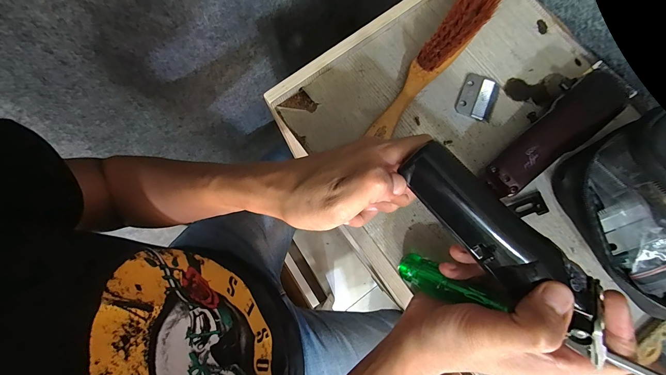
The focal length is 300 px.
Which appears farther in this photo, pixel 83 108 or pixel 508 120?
pixel 83 108

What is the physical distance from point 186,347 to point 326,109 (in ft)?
0.875

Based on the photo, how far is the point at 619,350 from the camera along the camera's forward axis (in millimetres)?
188

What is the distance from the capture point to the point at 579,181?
26.4cm

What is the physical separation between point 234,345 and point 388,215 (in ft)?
0.749

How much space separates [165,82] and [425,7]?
43.0 centimetres

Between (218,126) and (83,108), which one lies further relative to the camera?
(218,126)

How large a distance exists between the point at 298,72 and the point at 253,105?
1.507ft

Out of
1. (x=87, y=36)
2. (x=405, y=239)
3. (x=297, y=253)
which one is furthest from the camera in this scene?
(x=297, y=253)

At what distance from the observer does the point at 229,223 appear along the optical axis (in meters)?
0.576

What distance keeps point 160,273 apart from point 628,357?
361 mm

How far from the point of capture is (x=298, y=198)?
8.56 inches

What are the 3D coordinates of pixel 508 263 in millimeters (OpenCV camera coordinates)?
(109, 47, 186)

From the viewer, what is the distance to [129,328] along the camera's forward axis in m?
0.223

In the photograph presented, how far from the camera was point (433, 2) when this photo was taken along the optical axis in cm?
33.3

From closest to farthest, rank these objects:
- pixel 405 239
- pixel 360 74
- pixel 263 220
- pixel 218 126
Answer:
pixel 405 239, pixel 360 74, pixel 263 220, pixel 218 126

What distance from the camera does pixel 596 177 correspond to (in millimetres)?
274

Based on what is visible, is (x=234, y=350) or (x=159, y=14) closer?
(x=234, y=350)

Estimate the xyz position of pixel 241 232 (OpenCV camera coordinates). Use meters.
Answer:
(-0.179, 0.087, 0.584)

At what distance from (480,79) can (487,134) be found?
59mm

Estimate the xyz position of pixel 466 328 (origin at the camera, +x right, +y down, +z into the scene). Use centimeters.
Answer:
(8.5, 9.0, 19.1)

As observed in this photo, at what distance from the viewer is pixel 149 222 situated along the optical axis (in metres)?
0.352

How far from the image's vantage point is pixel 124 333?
0.218 metres
